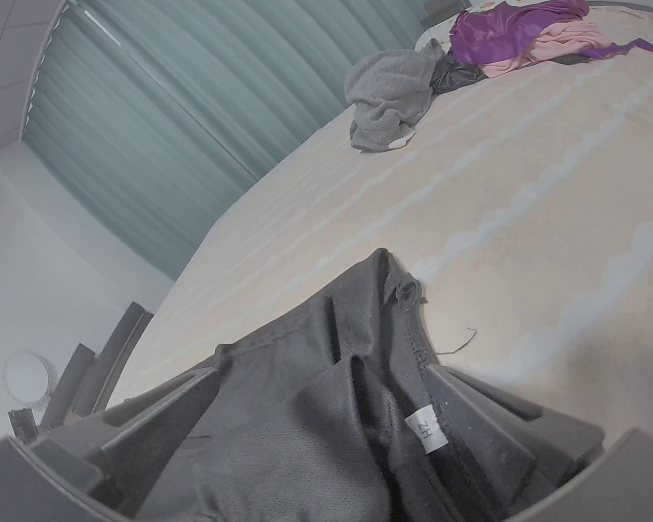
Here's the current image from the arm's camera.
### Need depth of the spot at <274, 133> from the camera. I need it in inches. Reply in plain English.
Seen from the camera, the spot at <274, 133> lies at a depth of 54.3 inches.

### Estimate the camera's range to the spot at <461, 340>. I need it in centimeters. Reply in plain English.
From the lens, the spot at <461, 340> is about 9.7 centimeters away.

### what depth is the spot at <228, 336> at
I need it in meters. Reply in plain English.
Seen from the camera, the spot at <228, 336> lies at a depth of 0.252 meters.

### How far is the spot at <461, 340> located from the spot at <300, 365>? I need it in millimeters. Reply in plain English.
The Euclidean distance from the spot at <461, 340> to the spot at <300, 365> measures 93 millimeters.

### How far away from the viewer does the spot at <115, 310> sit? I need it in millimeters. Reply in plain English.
From the lens, the spot at <115, 310> is about 1788 millimeters away.

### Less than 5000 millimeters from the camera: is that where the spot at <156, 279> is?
yes

